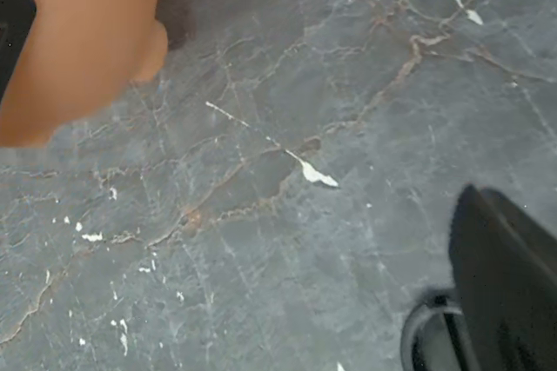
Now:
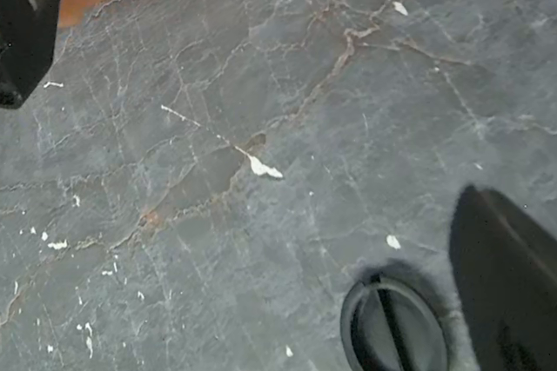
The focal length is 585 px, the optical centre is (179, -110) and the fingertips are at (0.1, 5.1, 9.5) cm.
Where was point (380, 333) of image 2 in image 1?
[445, 359]
